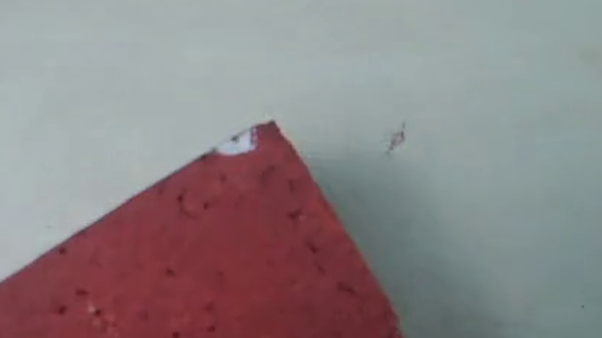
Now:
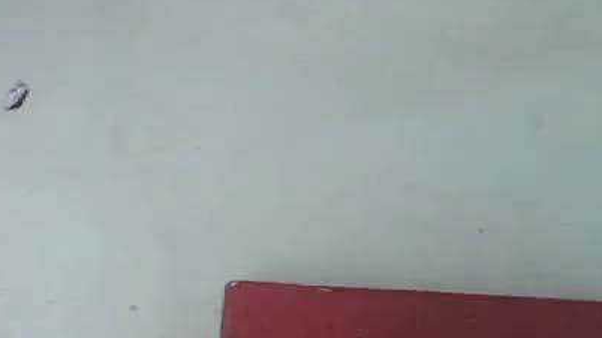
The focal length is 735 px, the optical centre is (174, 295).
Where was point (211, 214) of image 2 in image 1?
out of view
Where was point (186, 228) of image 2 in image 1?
out of view
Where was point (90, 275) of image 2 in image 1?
out of view
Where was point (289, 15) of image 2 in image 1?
out of view
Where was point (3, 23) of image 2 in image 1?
out of view
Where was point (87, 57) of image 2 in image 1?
out of view
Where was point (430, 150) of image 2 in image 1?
out of view
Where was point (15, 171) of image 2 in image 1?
out of view
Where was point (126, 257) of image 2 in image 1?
out of view
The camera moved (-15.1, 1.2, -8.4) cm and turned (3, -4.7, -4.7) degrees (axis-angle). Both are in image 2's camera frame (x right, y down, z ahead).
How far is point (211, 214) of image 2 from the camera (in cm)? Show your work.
Match in image 1: out of view, so can't triangulate
Depth by eye ≈ 25.6 cm
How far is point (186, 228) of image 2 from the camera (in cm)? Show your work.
Match in image 1: out of view, so can't triangulate
Depth by eye ≈ 25.6 cm
